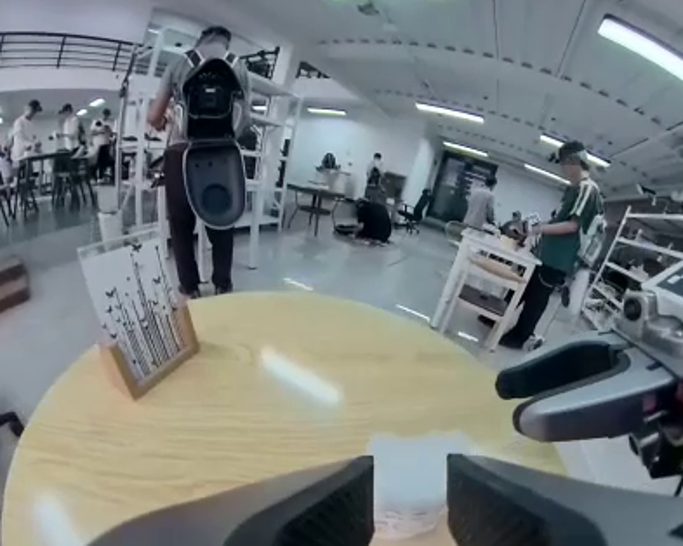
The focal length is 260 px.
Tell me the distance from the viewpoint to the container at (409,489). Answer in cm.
11.6 cm

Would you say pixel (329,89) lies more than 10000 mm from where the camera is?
no

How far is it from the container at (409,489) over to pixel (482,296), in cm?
178.6 cm

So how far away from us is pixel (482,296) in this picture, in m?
1.640 m

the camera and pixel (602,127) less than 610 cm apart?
yes

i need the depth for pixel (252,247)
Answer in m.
2.408 m

